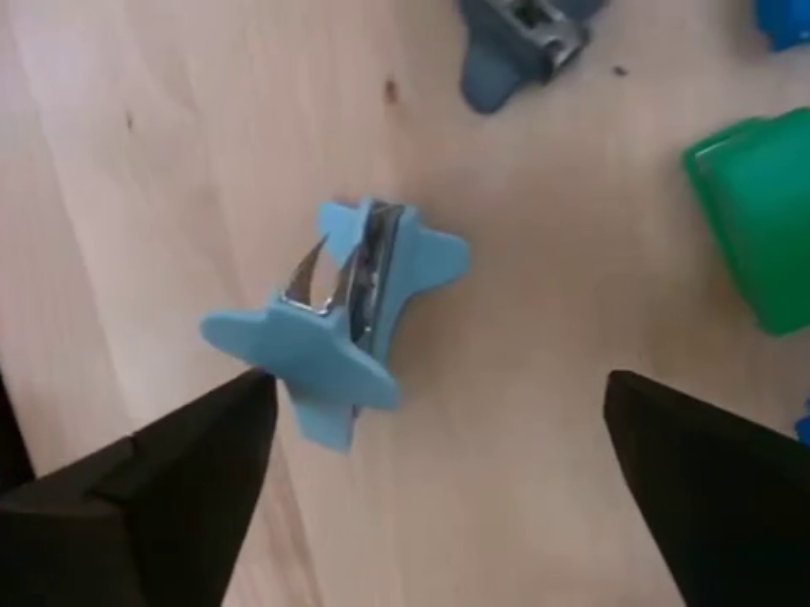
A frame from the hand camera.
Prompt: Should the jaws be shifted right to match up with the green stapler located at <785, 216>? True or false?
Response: true

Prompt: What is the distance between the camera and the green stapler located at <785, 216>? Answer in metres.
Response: 0.088 m

